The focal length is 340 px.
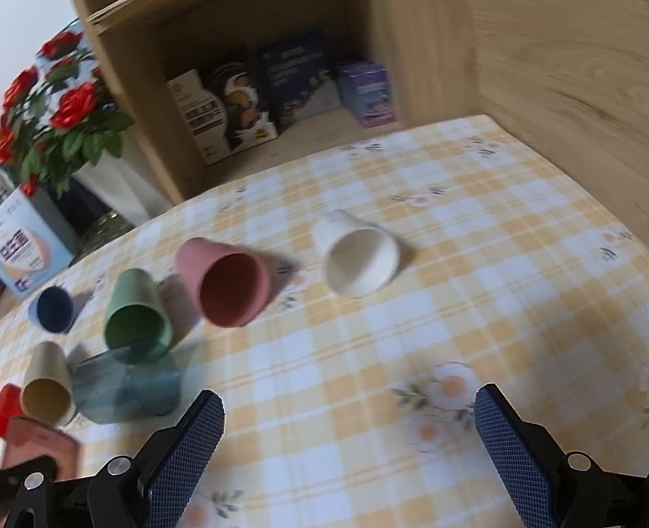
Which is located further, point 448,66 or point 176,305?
point 448,66

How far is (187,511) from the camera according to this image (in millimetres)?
191

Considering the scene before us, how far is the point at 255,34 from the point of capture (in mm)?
656

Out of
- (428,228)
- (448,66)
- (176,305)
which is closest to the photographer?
(428,228)

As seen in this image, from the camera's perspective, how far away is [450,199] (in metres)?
0.362

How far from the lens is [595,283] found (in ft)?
0.761

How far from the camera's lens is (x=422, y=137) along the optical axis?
1.602 ft

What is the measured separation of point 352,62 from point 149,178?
18.02 inches

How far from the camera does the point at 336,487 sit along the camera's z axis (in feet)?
0.607

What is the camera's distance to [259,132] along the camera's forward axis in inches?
27.29

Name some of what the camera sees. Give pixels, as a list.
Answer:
- wooden shelf [243,12]

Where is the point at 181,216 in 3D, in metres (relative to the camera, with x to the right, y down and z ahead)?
(-0.229, -0.080, 0.515)

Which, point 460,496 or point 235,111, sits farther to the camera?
point 235,111

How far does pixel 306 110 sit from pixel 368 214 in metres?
0.483

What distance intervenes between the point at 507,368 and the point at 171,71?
83.4 cm

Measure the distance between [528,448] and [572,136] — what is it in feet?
1.321

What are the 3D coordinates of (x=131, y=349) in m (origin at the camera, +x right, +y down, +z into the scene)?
(-0.155, 0.063, 0.236)

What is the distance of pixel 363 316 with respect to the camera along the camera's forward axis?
0.279 metres
